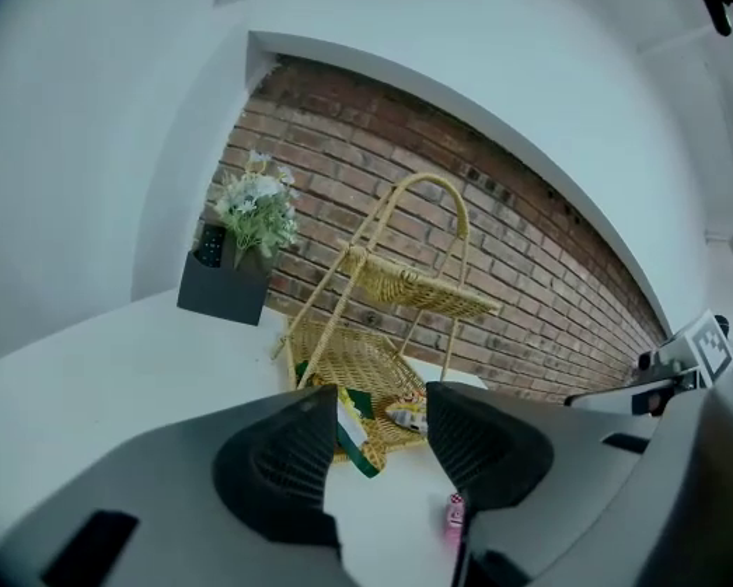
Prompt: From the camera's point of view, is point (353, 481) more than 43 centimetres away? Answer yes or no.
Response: No.

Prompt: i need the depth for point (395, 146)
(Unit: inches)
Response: 20.5 inches.

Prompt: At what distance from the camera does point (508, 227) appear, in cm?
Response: 58.9 centimetres.

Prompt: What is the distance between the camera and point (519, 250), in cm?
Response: 60.9 centimetres.

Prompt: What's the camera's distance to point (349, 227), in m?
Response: 0.568 metres.

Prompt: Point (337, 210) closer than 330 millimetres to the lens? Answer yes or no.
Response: No.

